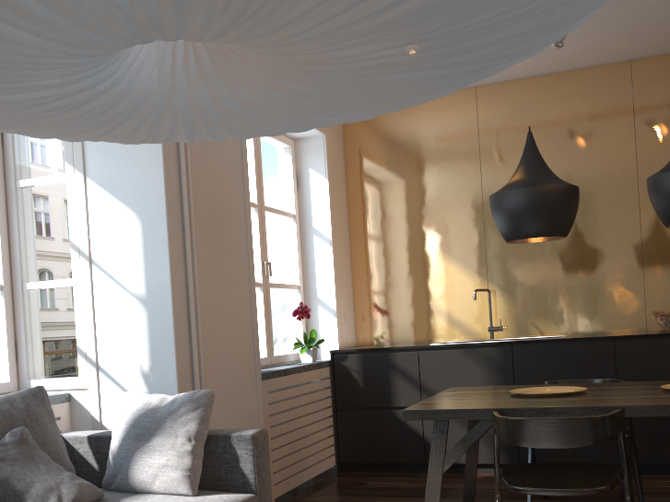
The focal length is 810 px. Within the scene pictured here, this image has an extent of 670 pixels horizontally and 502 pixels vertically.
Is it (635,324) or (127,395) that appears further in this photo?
(635,324)

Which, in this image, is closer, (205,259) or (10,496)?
(10,496)

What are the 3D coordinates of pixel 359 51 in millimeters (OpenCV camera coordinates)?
(33, -276, 1171)

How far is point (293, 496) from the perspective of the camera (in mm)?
5037

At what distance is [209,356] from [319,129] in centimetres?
245

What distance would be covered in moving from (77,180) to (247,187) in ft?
3.45

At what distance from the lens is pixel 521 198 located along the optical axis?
12.5 feet

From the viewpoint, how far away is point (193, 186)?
13.7ft

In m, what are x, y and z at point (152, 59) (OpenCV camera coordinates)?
(-0.29, -0.30, 1.32)

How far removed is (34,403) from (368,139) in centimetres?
390

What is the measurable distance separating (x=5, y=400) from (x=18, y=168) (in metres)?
14.2

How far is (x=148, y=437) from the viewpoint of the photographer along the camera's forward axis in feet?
10.6

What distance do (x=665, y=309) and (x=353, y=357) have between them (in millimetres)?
2191

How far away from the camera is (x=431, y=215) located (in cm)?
638

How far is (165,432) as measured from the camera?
322 centimetres

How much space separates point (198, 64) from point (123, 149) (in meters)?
2.78

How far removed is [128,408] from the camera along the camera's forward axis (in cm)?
335

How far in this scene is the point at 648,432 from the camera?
512 cm

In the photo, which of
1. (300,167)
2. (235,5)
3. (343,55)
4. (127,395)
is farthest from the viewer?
(300,167)

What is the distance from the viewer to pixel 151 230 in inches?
154

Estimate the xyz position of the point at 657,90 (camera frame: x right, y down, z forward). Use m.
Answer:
(2.22, -1.09, 5.92)

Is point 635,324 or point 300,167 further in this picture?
point 300,167

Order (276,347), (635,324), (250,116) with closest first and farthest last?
(250,116), (635,324), (276,347)
